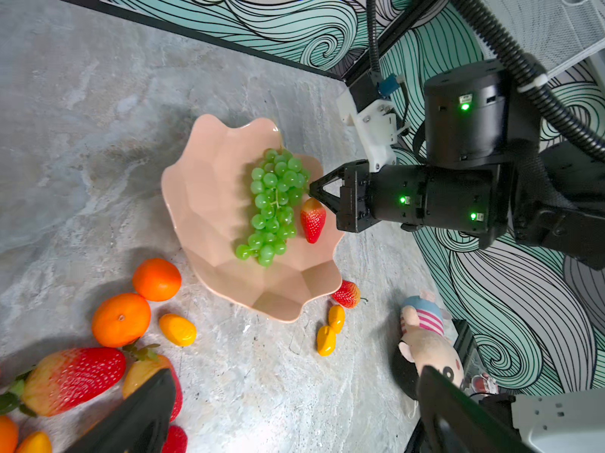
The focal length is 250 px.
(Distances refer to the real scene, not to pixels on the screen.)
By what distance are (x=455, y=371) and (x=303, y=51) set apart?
0.68 metres

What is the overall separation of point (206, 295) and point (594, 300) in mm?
771

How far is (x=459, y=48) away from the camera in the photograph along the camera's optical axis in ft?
1.99

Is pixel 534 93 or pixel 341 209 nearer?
pixel 534 93

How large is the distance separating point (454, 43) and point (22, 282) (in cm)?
83.8

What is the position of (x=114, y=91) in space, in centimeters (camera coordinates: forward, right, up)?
(30.1, -22.5, 15.0)

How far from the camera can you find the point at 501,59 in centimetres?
16.7

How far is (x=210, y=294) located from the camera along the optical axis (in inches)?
11.52

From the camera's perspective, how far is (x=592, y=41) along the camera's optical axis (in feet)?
1.47

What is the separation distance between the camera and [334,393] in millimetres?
355

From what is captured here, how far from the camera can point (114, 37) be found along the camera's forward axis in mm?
325

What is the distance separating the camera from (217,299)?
0.29 metres

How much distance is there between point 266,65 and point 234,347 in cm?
48.7

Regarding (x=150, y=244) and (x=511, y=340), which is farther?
(x=511, y=340)

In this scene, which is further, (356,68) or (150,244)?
(356,68)

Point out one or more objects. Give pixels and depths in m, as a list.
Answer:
- red strawberry (313, 224): 0.361 m
- pink scalloped fruit bowl (210, 188): 0.316 m

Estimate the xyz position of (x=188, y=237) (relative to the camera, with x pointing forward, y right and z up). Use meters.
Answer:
(0.248, -0.113, -0.011)

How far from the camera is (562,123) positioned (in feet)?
0.55
